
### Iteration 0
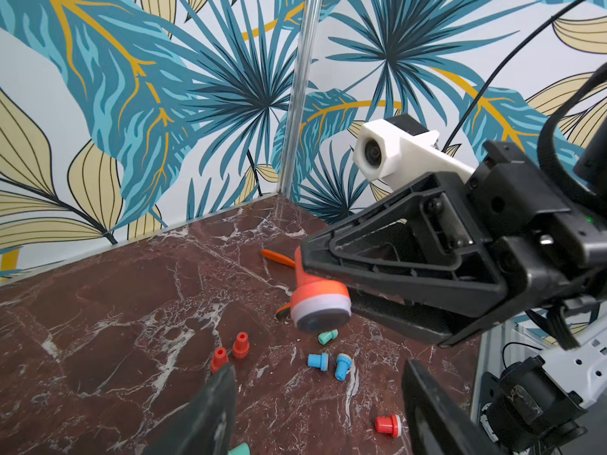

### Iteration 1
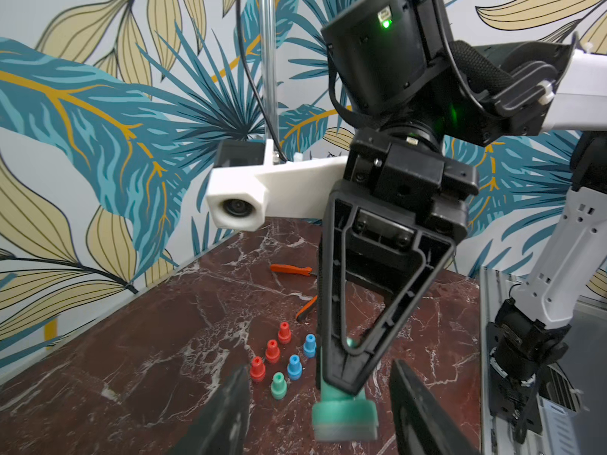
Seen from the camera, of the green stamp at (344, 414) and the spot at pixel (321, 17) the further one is the spot at pixel (321, 17).
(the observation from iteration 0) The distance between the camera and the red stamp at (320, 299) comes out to 10.1 cm.
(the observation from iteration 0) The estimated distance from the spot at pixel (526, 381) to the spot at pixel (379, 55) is 69.7 cm.
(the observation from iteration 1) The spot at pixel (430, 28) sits 15.6 cm from the camera.
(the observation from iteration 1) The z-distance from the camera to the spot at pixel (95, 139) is 50.9 cm.
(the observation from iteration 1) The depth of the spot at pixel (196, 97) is 65.9 cm.
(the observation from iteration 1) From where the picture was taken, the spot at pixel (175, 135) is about 63.9 cm away.
